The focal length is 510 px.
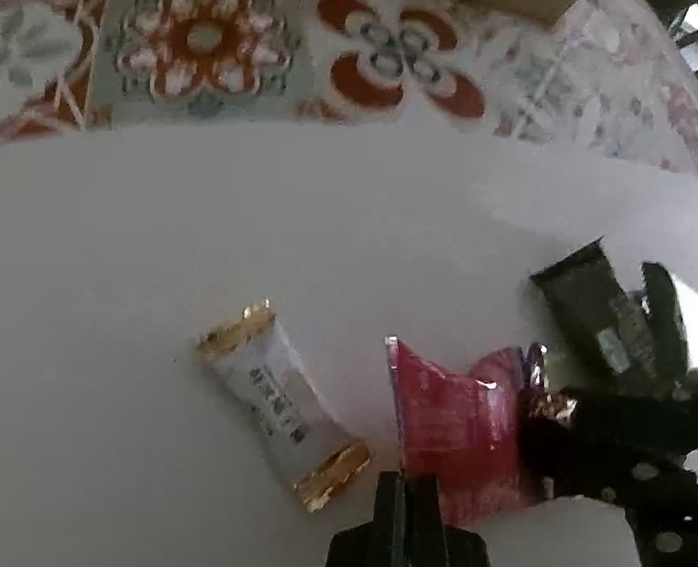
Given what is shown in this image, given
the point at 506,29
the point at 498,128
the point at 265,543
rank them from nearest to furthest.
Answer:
the point at 265,543
the point at 498,128
the point at 506,29

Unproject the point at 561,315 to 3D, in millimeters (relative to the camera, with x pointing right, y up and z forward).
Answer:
(83, -11, 186)

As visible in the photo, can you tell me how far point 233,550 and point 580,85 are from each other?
30.3 centimetres

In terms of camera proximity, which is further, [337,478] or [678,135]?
[678,135]

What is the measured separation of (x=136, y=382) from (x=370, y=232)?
94 mm

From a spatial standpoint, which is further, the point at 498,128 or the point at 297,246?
the point at 498,128

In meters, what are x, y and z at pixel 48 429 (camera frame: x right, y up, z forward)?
(-0.088, -0.038, 0.122)

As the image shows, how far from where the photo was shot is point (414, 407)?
0.127 m

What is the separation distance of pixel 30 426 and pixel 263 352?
0.074 metres

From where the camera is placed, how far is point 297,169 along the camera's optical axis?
0.593 feet

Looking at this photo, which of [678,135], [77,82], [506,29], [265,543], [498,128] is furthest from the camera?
[678,135]

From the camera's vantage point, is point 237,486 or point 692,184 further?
point 692,184

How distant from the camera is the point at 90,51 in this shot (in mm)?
175

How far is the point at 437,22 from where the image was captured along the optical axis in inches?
9.73

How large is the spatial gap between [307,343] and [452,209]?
0.082 metres

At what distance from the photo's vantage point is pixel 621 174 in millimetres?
251

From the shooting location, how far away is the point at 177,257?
6.09 inches

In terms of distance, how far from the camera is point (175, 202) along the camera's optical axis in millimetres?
162

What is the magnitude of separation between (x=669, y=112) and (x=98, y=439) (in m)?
0.401

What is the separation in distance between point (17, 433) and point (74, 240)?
62 mm

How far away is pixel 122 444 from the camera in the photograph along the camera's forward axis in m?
0.128

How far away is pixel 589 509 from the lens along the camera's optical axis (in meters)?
0.164

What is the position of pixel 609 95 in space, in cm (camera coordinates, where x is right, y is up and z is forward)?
(16.3, 12.9, 28.3)
